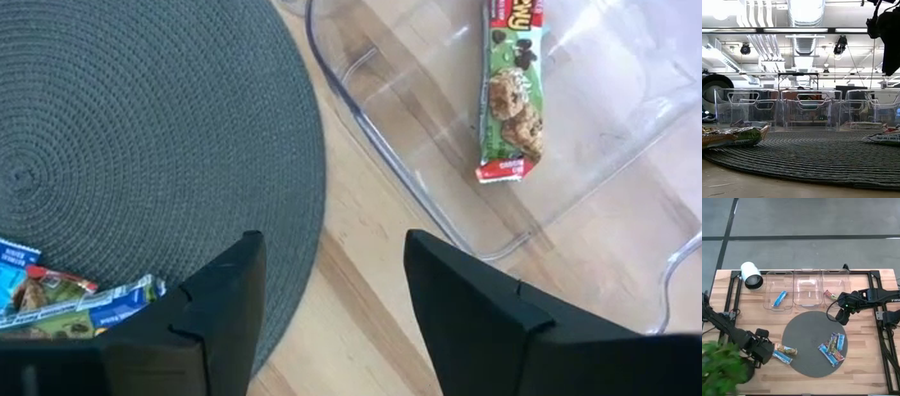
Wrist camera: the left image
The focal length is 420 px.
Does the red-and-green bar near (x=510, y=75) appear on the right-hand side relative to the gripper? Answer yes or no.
Yes.
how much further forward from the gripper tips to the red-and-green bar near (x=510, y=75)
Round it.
The forward distance from the fingertips along the approach axis to the red-and-green bar near (x=510, y=75) is 5 inches.
